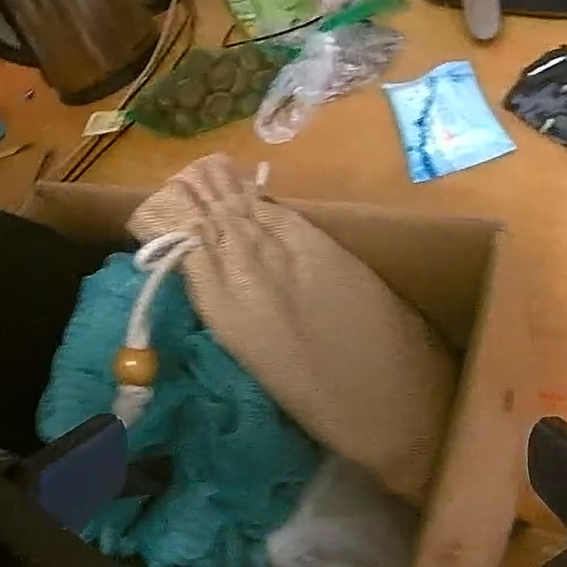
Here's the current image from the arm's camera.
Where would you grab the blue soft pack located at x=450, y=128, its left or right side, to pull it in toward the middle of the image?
left

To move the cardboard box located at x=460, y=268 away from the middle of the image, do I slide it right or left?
right

